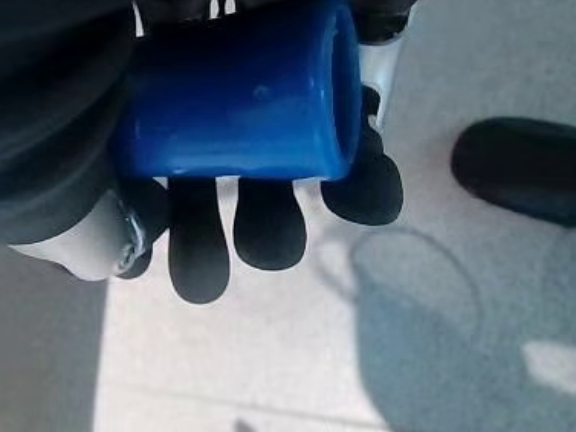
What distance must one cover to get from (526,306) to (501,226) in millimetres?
66

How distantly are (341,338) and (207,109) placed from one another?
1.224 ft

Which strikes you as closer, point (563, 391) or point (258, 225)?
point (258, 225)

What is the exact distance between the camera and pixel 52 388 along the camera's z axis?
0.435m

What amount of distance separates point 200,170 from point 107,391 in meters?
0.409

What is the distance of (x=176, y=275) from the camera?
0.393 feet

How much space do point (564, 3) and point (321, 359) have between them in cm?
34.8

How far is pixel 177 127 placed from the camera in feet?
0.294

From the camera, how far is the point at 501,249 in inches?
17.09

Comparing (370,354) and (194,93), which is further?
(370,354)

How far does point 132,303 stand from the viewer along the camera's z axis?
444mm

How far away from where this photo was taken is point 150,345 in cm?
43.8

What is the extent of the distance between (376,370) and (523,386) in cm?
11.0

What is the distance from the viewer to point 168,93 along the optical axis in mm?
89

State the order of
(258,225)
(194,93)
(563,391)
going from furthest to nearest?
(563,391) → (258,225) → (194,93)

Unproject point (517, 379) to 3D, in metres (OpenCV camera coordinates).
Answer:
(0.179, 0.131, 0.422)

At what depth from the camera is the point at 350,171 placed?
121 millimetres

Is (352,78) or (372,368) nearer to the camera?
(352,78)

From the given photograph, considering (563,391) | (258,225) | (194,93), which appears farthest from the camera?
(563,391)

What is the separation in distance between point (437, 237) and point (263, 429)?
225 millimetres

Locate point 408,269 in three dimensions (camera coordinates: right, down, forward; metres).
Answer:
(0.100, 0.046, 0.436)

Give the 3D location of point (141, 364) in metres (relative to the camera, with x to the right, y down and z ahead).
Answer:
(-0.138, 0.140, 0.436)

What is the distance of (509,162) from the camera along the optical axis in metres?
0.427
